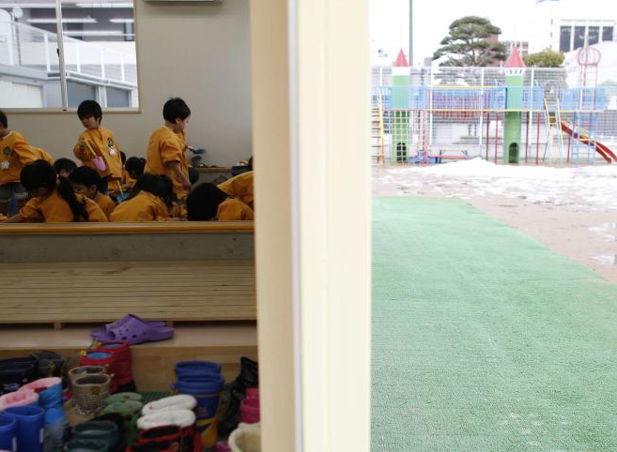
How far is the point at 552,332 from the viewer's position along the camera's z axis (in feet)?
12.8

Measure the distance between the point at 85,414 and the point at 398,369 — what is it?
1.52 metres

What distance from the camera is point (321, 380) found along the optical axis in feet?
4.23

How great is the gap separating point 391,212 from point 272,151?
23.3 ft

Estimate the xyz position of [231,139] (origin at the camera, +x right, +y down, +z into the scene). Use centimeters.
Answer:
(-85, -95, 814)

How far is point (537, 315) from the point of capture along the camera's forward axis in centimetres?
421

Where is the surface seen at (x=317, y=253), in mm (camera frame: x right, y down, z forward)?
(16, 48, 1264)

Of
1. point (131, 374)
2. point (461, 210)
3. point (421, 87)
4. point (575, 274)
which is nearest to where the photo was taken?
point (131, 374)

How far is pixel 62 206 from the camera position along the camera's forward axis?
4.10m

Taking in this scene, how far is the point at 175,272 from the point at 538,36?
3392 centimetres

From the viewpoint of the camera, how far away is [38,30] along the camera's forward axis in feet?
27.7

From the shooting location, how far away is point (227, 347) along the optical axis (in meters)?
2.70

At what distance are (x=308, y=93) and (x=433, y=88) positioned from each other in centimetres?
1559

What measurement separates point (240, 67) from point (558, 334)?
5140 mm

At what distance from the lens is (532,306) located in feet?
14.5

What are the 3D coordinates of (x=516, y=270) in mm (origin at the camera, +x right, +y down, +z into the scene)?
(1546, 333, 5429)

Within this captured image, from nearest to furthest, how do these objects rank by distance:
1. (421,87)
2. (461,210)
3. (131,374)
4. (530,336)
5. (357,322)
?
(357,322) < (131,374) < (530,336) < (461,210) < (421,87)

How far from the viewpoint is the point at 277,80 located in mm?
1527

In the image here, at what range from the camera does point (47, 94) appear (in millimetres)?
9788

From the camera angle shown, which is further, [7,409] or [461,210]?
[461,210]

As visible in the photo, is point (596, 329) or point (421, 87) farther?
point (421, 87)

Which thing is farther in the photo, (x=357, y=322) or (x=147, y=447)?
(x=147, y=447)

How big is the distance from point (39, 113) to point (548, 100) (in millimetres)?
12342
